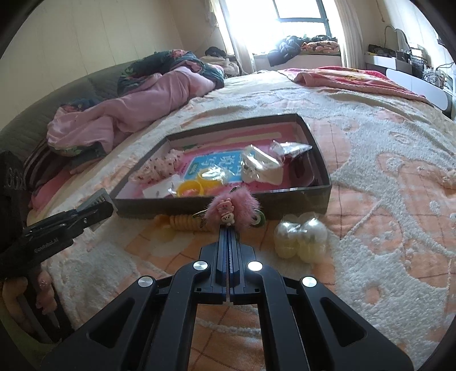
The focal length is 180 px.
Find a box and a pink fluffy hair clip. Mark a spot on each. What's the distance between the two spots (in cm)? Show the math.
Box: pixel (307, 189), depth ≈ 14.1 cm
Pink fluffy hair clip: pixel (235, 207), depth ≈ 12.2 cm
Difference across the image ≈ 6.6 cm
Depth difference = 14.1 − 12.2 = 1.9 cm
Straight-line distance = √(difference across the image² + depth difference²) = √(6.6² + 1.9²) = 6.9 cm
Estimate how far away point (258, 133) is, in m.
0.335
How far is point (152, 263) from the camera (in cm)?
16.4
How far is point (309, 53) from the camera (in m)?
1.807
